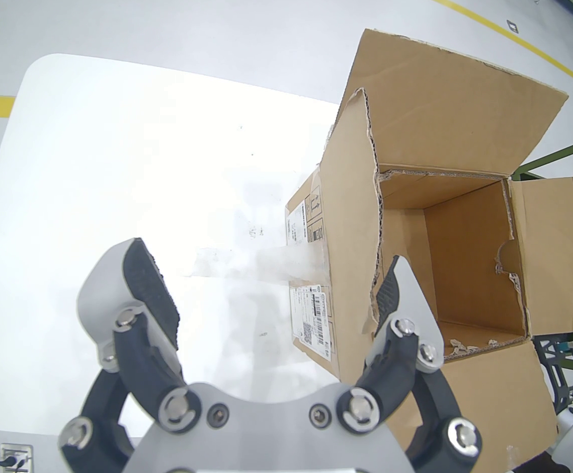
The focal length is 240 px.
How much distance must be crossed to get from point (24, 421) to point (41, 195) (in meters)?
0.318

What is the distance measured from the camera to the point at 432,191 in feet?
1.303

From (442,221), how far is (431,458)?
0.489 metres

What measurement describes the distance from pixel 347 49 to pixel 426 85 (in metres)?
0.411

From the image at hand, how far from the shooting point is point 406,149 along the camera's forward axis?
0.956 feet

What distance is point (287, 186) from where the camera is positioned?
432mm

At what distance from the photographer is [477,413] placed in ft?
0.810

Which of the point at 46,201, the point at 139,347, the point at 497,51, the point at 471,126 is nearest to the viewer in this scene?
the point at 139,347

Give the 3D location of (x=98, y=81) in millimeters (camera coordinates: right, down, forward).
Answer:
(-313, -261, 372)

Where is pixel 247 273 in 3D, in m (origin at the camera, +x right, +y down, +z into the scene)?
(-0.063, 0.060, 0.387)

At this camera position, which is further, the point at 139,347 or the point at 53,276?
the point at 53,276

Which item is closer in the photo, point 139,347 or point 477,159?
point 139,347

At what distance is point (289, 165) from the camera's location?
0.440m

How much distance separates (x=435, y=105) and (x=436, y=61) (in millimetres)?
46

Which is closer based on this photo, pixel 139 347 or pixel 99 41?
pixel 139 347

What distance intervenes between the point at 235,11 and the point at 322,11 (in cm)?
20.5

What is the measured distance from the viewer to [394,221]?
18.89 inches

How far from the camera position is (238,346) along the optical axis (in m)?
0.362

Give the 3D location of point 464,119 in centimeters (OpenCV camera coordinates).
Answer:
(19.7, -13.0, 27.0)

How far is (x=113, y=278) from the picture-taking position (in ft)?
0.255

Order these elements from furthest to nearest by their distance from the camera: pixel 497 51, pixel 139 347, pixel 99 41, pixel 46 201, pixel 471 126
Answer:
pixel 497 51, pixel 99 41, pixel 46 201, pixel 471 126, pixel 139 347

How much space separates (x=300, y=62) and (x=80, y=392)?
2.240 feet

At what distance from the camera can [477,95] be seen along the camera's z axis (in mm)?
249
